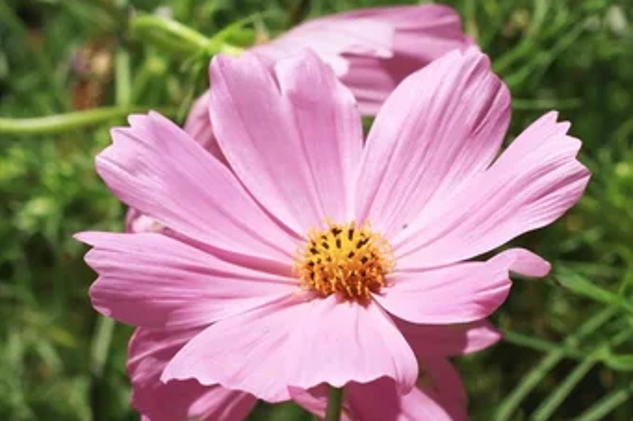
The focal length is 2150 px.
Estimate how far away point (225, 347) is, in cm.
30.0
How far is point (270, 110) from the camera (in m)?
0.333
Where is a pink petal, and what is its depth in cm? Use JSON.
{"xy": [297, 349], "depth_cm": 30.1}
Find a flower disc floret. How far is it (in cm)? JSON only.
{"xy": [344, 262], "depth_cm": 32.5}
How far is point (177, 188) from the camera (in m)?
0.319
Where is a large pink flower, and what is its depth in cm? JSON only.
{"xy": [327, 221], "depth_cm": 34.0}
